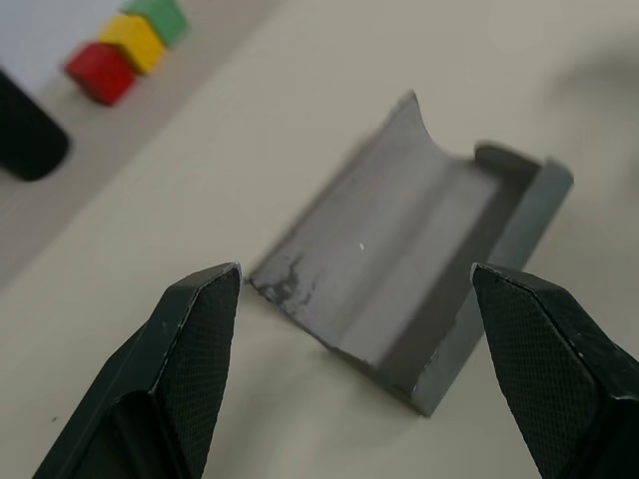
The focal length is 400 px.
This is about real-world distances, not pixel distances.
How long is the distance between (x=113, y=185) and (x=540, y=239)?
316 mm

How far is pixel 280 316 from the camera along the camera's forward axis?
0.232 metres

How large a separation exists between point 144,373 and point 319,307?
0.563ft

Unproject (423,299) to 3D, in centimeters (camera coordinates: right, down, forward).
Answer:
(5.6, 3.2, 21.5)

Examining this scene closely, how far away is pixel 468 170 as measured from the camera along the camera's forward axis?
243 millimetres

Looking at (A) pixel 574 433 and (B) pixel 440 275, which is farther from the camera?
(B) pixel 440 275

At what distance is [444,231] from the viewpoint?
230mm

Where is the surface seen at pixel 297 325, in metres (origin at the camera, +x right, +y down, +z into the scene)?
(-0.013, 0.048, 0.226)

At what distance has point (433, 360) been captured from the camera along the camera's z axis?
0.553 feet

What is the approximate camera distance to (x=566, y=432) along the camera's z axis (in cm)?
6.5

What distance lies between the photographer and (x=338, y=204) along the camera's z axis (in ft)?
0.796

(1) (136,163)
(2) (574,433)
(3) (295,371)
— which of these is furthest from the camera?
(1) (136,163)

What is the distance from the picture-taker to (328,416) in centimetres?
19.8

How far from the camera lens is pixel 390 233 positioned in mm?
238

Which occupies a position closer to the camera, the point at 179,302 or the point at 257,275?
the point at 179,302

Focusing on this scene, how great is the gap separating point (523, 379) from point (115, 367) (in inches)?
2.96

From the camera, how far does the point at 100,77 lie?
36.9 centimetres

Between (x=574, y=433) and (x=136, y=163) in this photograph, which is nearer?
(x=574, y=433)

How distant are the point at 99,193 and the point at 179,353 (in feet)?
1.025

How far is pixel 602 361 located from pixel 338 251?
0.183m

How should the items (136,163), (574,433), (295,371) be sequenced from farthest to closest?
(136,163) > (295,371) > (574,433)

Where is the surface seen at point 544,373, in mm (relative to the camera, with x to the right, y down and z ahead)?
(41, 24, 71)
